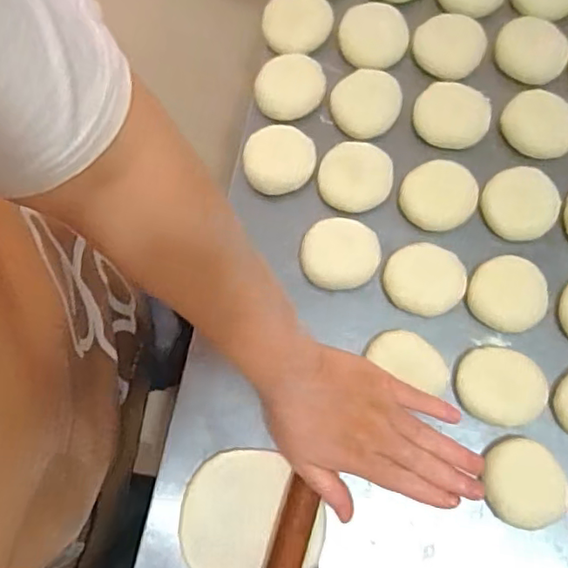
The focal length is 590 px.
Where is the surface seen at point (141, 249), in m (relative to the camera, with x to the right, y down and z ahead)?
(-0.081, -0.020, 0.341)

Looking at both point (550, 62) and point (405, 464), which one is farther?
point (550, 62)

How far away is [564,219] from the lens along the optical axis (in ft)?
1.736

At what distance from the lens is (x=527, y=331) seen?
0.514 meters

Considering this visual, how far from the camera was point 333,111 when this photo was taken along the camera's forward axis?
1.880ft

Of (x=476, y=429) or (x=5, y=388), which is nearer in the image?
(x=5, y=388)

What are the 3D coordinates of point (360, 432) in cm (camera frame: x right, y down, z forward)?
(5.6, 11.0, 43.5)

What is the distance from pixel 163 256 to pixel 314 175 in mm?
247

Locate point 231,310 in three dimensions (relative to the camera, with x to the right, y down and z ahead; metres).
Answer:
(-0.034, 0.017, 0.385)

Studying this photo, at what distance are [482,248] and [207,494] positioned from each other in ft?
1.066

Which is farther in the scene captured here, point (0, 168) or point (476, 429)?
point (476, 429)

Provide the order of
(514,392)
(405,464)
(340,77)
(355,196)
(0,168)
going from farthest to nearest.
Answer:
(340,77) → (355,196) → (514,392) → (405,464) → (0,168)

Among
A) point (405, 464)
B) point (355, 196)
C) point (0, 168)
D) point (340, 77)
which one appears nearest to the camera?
point (0, 168)

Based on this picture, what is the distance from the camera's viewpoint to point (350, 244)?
20.64 inches

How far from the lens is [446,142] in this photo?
1.829ft

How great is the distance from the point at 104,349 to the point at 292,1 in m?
0.382

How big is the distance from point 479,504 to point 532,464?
5.6 centimetres

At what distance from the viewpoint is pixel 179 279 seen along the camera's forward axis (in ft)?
1.182

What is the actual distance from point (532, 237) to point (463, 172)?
0.087 meters

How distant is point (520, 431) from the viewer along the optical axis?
1.614ft

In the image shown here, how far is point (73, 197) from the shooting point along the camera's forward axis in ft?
1.013

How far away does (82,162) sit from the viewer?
28.0cm

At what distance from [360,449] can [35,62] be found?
0.325m
